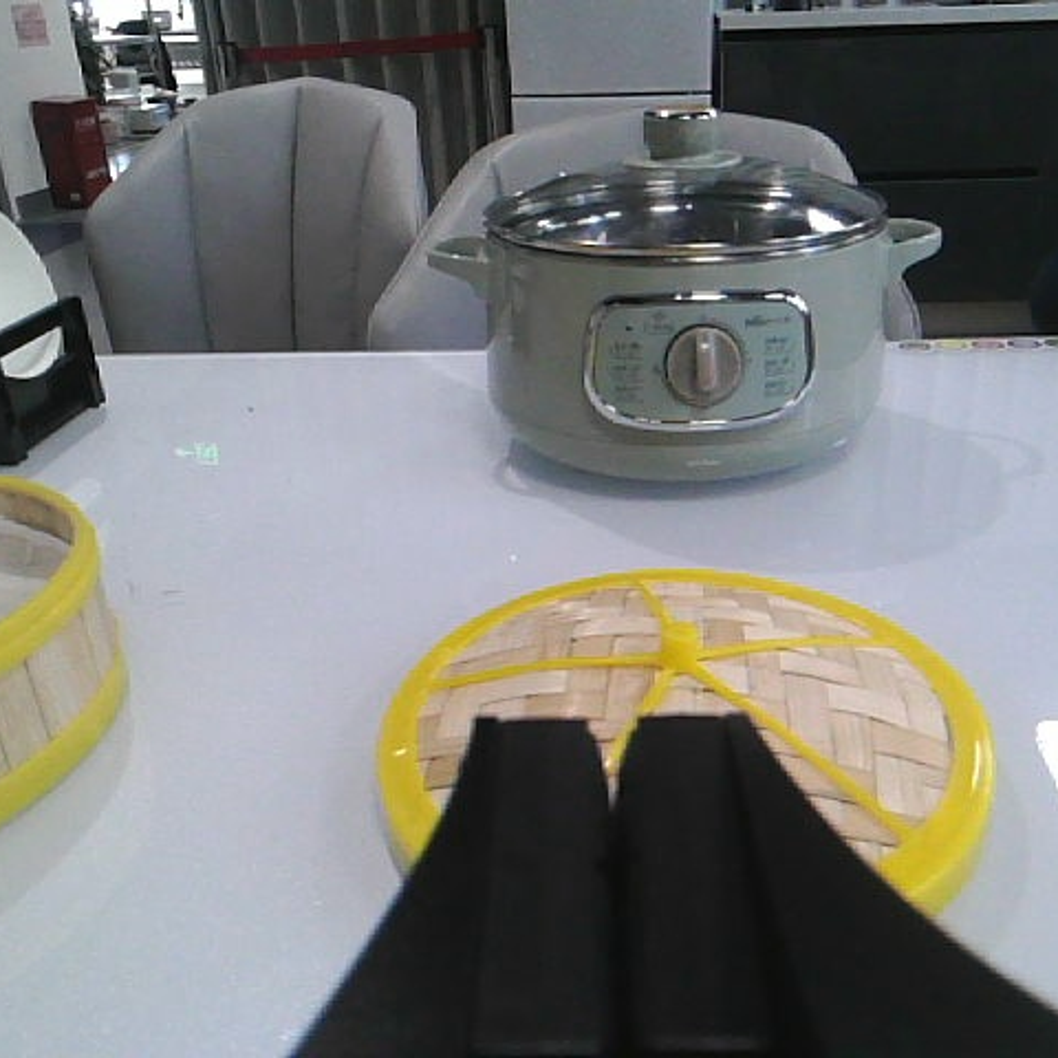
If the two vertical halves of the frame changed places, would the steamer basket @ 18,695 be found to the left of the centre line? No
Pulling the steamer basket @ 18,695 to centre it in the picture: is the trailing edge its left or right side? Left
